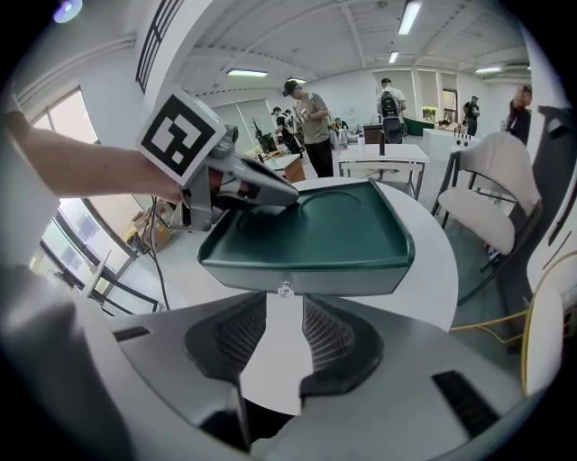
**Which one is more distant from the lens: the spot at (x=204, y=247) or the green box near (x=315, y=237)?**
The spot at (x=204, y=247)

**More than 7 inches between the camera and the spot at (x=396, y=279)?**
No

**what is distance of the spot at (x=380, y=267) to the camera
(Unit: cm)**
9.8 centimeters

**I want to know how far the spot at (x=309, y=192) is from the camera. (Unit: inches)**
8.2 inches

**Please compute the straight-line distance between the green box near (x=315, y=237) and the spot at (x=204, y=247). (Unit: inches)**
6.2 inches

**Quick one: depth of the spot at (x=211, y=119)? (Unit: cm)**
8.1 centimeters

